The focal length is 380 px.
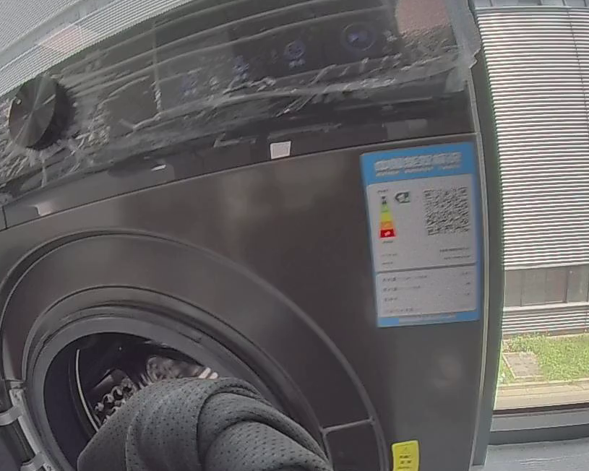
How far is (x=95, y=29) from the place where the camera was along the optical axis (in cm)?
91.3

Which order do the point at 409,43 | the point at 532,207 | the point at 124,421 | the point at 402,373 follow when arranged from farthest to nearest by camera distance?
the point at 532,207, the point at 402,373, the point at 409,43, the point at 124,421

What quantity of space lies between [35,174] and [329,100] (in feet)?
0.733

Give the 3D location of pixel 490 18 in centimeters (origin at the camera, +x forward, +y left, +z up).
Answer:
(72.8, -42.1, 46.6)

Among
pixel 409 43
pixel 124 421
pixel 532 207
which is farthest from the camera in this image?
pixel 532 207

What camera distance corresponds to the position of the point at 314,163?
0.727 feet

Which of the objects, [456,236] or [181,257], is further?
[181,257]

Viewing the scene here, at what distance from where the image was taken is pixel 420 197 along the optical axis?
216mm

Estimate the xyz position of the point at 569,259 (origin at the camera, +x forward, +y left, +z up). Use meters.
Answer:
(0.781, -0.630, -0.031)

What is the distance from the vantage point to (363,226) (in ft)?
0.735

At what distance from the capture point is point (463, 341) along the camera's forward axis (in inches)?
8.83

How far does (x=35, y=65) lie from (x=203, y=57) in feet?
3.706

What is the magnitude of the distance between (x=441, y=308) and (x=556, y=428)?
37.14 inches

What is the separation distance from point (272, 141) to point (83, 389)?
0.393m

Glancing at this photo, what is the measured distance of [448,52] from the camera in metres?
0.192

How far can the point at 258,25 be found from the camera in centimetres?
21.3

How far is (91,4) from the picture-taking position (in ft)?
3.010

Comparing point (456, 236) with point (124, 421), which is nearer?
point (124, 421)

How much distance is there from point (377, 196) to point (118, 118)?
17.3 centimetres

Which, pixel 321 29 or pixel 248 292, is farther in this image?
pixel 248 292

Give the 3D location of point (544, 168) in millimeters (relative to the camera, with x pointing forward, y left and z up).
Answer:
(758, -538, 158)

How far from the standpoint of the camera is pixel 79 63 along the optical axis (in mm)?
242

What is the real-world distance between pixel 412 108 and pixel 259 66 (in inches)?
3.47
